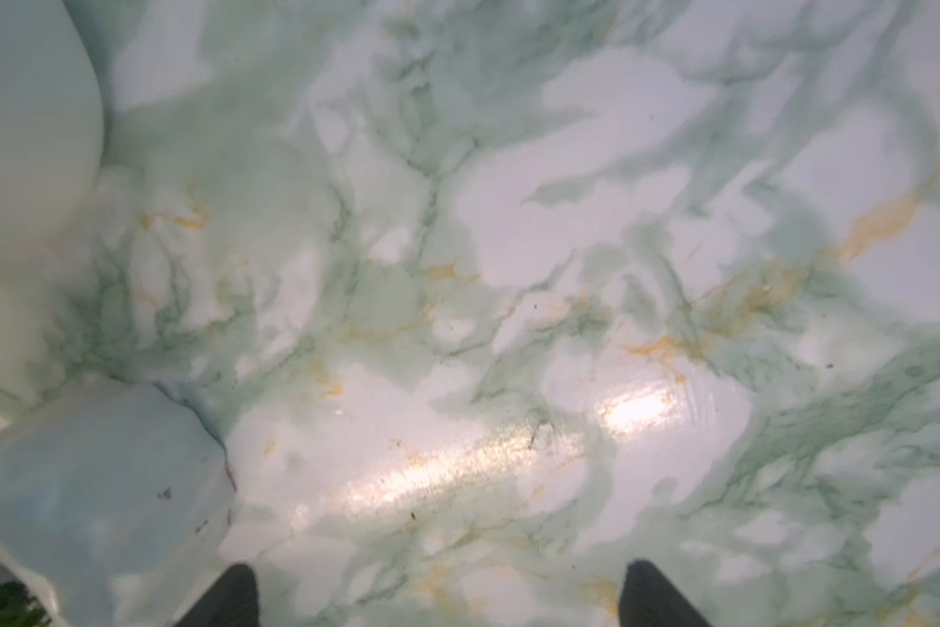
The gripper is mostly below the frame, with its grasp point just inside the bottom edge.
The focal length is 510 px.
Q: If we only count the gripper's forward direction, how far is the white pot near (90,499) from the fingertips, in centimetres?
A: About 5.4 centimetres
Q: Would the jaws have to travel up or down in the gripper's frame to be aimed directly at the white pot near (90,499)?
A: Down
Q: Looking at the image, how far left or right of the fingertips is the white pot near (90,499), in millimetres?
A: 107 millimetres to the left
